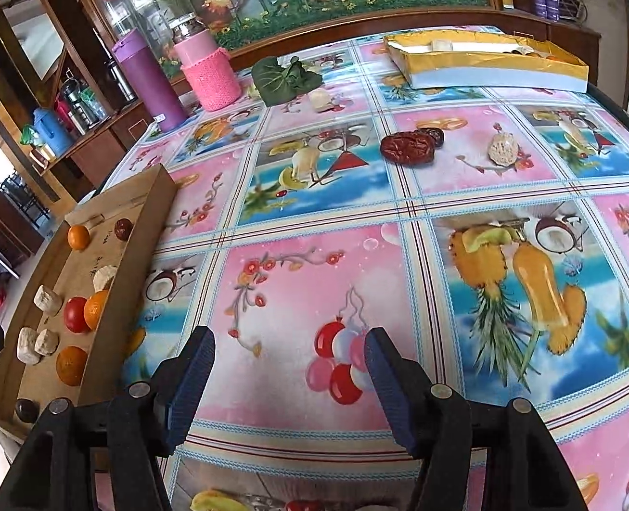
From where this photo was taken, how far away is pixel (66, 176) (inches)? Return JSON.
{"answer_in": 59}
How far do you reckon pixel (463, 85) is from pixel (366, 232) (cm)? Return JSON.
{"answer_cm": 26}
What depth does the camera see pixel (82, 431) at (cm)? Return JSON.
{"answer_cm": 5}
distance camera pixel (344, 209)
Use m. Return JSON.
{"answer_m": 0.21}
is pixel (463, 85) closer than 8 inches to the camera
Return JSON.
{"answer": false}
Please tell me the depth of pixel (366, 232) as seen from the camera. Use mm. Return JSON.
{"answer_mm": 192}
